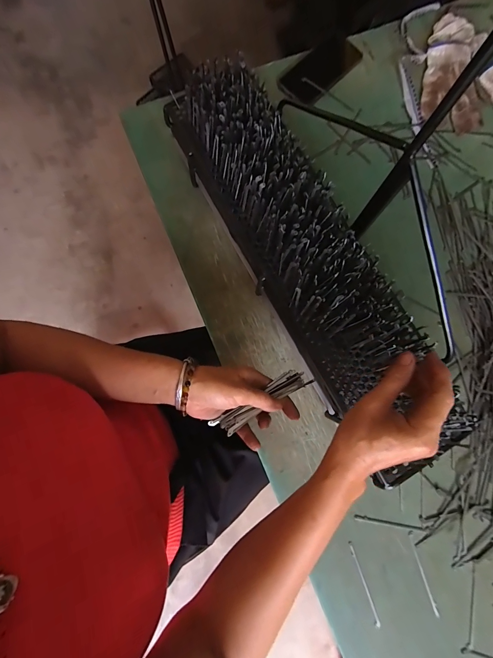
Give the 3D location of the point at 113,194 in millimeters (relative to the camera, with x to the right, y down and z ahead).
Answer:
(-510, -516, 1173)

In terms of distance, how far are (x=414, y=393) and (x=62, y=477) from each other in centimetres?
31.5

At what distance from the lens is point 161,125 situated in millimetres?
519

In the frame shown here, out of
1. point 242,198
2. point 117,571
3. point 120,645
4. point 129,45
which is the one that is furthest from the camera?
point 129,45

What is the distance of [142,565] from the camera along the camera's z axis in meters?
0.250

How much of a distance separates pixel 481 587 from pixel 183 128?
0.798 m

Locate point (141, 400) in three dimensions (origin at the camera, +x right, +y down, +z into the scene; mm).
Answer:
(-118, 80, 342)

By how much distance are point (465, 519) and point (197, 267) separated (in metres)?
0.552

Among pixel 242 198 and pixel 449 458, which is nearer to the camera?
pixel 242 198

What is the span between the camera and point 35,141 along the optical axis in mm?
1209

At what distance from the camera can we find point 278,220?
1.237 feet

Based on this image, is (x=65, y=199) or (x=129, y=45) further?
(x=129, y=45)

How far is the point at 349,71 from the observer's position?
57.2 centimetres

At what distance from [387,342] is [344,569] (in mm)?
330

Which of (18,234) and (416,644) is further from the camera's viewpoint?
(18,234)

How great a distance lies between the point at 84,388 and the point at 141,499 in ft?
0.407

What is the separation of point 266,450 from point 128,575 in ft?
0.806

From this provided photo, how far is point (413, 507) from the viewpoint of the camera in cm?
44.9

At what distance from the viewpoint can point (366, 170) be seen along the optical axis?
548mm

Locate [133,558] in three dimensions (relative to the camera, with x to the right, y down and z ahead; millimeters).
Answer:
(-91, 186, 248)

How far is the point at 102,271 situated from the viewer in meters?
1.121

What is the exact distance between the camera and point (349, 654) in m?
0.424

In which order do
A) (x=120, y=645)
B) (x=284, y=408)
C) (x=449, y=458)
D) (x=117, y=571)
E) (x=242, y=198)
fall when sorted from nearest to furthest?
(x=120, y=645) → (x=117, y=571) → (x=284, y=408) → (x=242, y=198) → (x=449, y=458)
